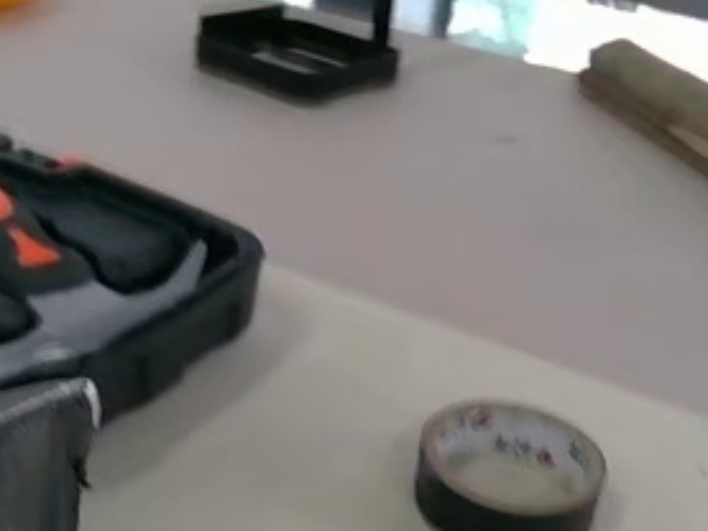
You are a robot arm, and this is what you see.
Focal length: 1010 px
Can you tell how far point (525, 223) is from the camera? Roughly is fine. Approximately 0.47 m.
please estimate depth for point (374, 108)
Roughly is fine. Approximately 0.61 m.
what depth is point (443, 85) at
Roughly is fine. Approximately 0.67 m.
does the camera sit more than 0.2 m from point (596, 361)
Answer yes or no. Yes.
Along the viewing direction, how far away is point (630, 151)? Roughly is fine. Approximately 0.58 m.
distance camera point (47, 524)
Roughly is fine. Approximately 0.08 m.
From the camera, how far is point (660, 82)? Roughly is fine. Approximately 0.59 m.
